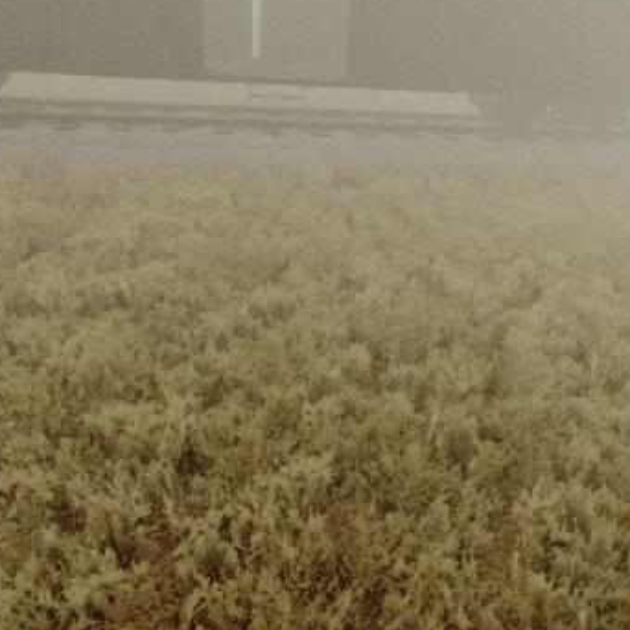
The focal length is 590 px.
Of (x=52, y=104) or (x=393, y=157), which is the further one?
(x=52, y=104)

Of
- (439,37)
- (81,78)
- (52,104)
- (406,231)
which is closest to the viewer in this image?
(406,231)

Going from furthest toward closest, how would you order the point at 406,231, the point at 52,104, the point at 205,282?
the point at 52,104 → the point at 406,231 → the point at 205,282

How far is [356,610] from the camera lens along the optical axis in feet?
12.6

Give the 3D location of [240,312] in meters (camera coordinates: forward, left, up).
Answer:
(6.55, 0.80, 0.04)

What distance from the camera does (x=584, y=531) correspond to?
14.3 feet

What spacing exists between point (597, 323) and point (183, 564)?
533cm

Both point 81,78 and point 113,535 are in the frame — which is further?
point 81,78

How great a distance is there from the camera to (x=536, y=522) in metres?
4.13

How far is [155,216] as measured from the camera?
8.83 metres

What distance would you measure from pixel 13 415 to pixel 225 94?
46.1 ft

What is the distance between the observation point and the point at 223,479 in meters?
4.30

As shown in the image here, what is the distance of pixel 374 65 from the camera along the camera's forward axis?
11.7 meters

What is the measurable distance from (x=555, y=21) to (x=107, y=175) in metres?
9.58

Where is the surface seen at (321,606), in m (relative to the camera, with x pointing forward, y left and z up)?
(3.53, -0.05, -1.71)

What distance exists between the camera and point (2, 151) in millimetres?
10810

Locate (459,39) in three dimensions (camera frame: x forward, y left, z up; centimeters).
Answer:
(1173, -299, 567)

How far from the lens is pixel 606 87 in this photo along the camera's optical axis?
506 inches

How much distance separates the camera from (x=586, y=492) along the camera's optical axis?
4.29 metres

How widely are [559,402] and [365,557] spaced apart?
275 centimetres

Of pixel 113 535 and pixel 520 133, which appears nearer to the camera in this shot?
pixel 113 535

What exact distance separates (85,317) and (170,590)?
3401 mm

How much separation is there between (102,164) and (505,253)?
726 centimetres
